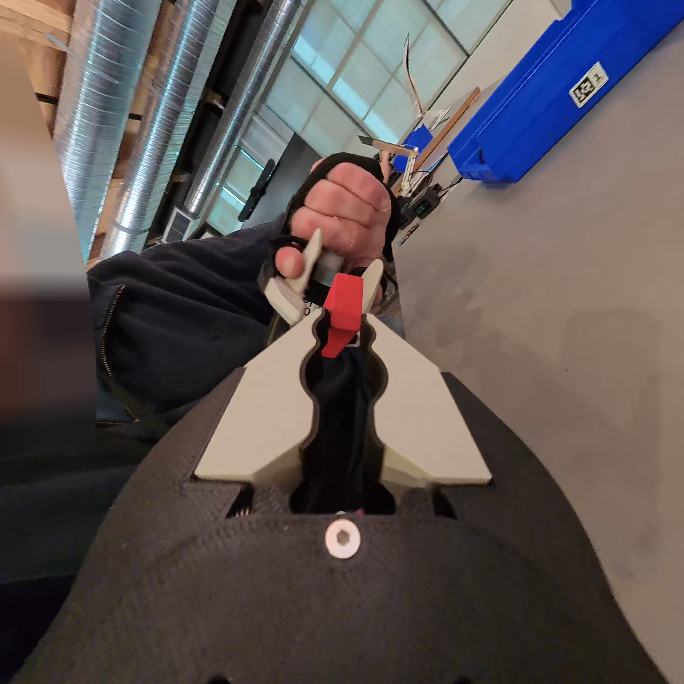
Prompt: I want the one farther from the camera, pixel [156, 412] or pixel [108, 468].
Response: Between pixel [156, 412] and pixel [108, 468], the one lying at greater depth is pixel [156, 412].

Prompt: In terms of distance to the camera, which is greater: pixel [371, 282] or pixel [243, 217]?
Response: Between pixel [371, 282] and pixel [243, 217], the object deeper in the scene is pixel [243, 217].

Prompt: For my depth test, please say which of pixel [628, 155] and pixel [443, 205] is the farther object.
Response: Between pixel [628, 155] and pixel [443, 205], the object deeper in the scene is pixel [443, 205].

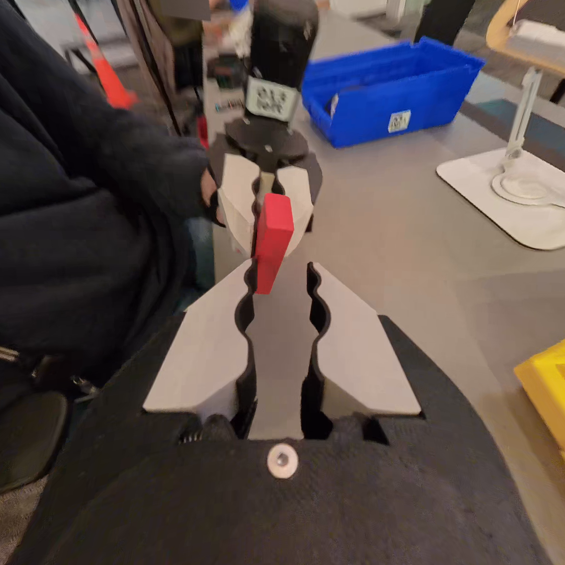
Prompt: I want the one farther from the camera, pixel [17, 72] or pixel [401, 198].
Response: Between pixel [17, 72] and pixel [401, 198], the one lying at greater depth is pixel [401, 198].

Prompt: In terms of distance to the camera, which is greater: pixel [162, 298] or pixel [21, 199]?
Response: Between pixel [162, 298] and pixel [21, 199], the object deeper in the scene is pixel [162, 298].

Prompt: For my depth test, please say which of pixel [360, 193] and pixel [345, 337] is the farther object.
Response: Between pixel [360, 193] and pixel [345, 337], the object deeper in the scene is pixel [360, 193].

